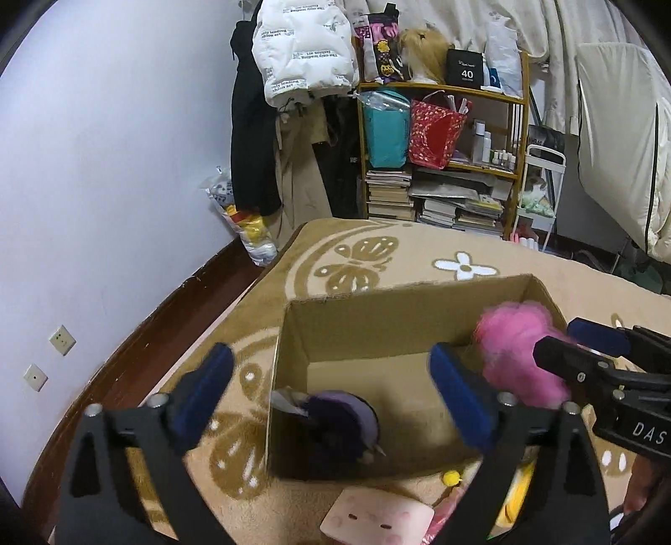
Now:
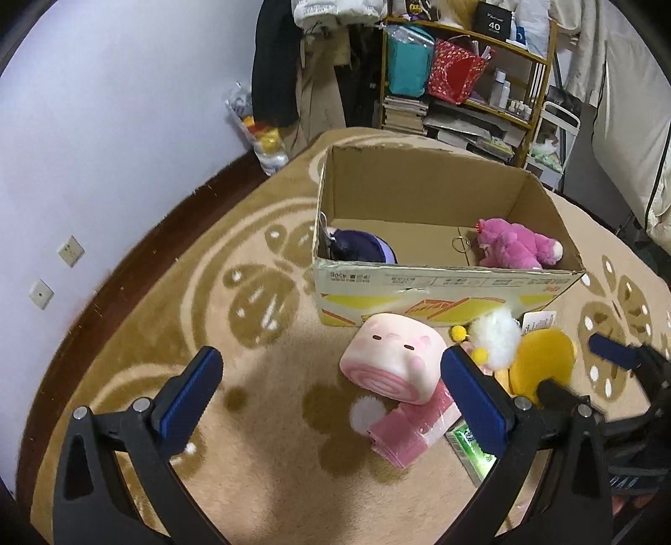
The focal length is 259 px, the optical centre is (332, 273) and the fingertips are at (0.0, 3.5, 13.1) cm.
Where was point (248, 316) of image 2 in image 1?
[229, 469]
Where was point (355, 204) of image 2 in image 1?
[331, 347]
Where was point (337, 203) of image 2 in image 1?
[310, 350]
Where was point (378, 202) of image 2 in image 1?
[356, 345]
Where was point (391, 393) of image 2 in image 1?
out of view
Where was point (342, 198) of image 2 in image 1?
[314, 344]
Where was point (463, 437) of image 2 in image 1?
out of view
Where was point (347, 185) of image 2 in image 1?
[319, 335]
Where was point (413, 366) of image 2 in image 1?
[391, 542]
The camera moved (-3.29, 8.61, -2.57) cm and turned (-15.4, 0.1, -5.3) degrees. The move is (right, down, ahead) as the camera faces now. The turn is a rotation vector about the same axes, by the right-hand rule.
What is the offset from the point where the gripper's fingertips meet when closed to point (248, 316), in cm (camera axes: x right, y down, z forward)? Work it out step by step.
Same point in image 1: (229, 469)
Lens distortion: too large to triangulate
Depth ≈ 26.2 cm
Right of the camera ≈ -8.9 cm
Down from the camera ≈ 4.5 cm
Offset = (right, down, depth) - fingertips = (-8.9, 4.5, 26.2) - (0.0, 3.5, 13.1) = (-8.9, 1.0, 13.1) cm
Between the fingers? no
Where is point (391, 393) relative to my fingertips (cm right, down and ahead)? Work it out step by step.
Same point in image 1: out of view, so can't triangulate
Depth ≈ 17.9 cm
Right of the camera ≈ 4.5 cm
Down from the camera ≈ 9.1 cm
Offset = (right, down, depth) - fingertips = (4.5, 9.1, 17.9) - (0.0, 3.5, 13.1) = (4.5, 5.6, 4.8) cm
Between the fingers? no
